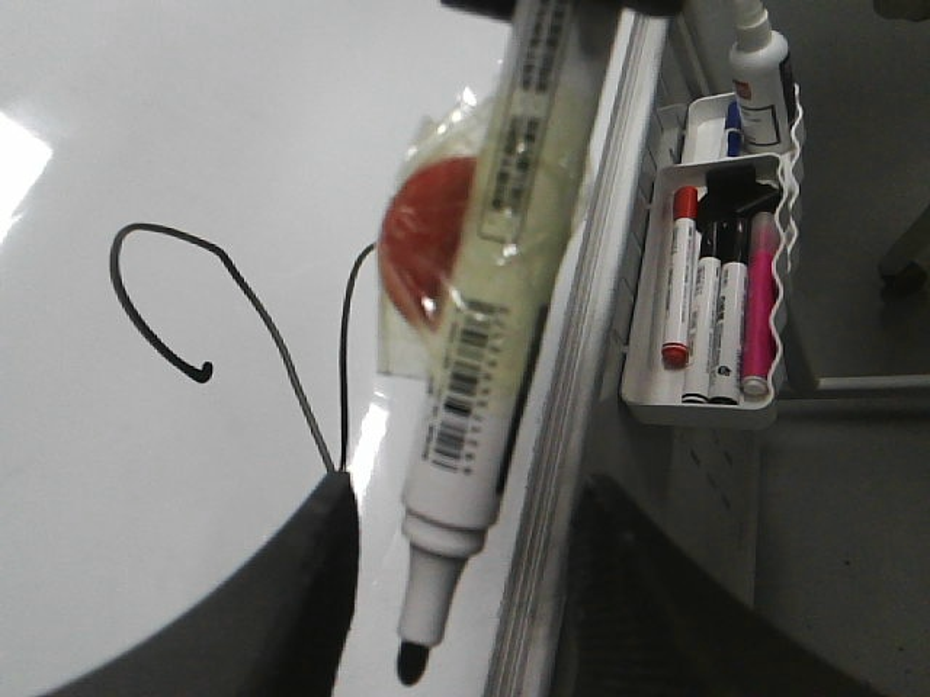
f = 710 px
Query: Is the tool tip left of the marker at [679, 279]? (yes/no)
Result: yes
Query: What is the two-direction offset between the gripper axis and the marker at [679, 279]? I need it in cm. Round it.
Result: right 15 centimetres, then down 7 centimetres
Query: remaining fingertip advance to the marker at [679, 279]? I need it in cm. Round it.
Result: ~36 centimetres
